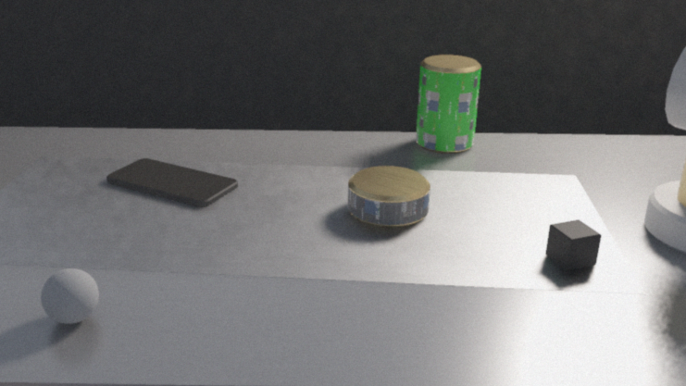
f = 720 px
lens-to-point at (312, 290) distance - 24.3 inches
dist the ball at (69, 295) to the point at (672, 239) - 21.3 inches
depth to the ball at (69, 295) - 21.4 inches
